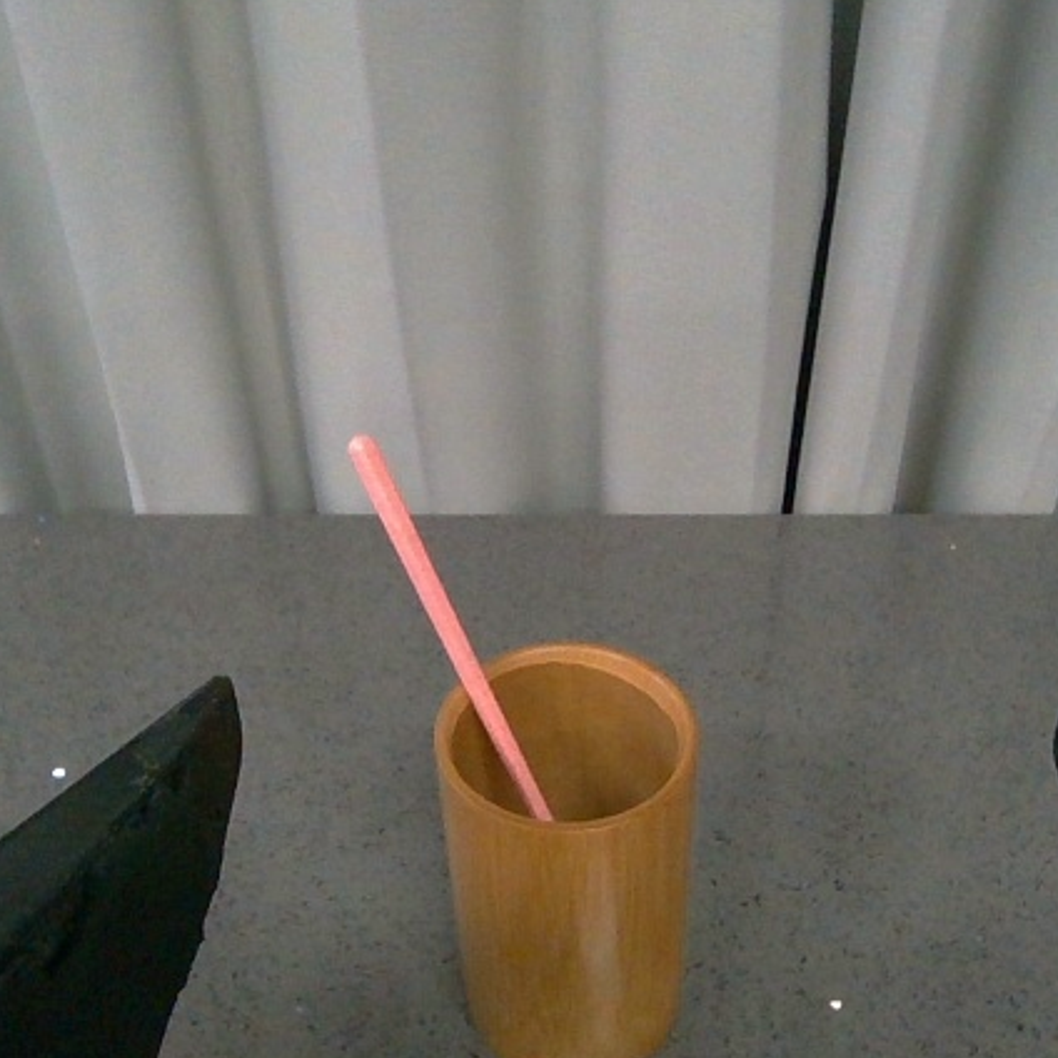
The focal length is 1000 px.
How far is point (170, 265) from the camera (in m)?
0.59
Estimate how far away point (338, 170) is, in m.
0.55
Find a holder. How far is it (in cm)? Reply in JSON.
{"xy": [570, 934], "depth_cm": 29.7}
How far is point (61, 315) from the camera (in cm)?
65.7
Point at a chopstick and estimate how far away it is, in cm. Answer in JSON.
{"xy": [450, 645], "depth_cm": 31.9}
